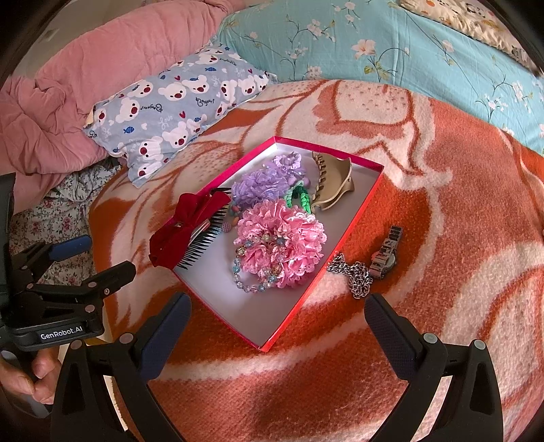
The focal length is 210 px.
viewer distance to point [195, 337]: 18.0 centimeters
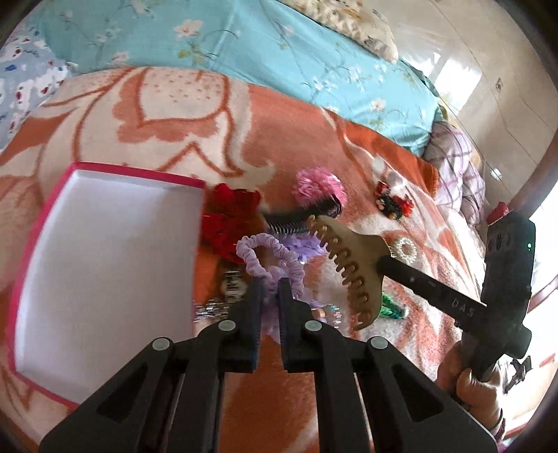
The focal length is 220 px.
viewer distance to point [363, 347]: 6.9 centimeters
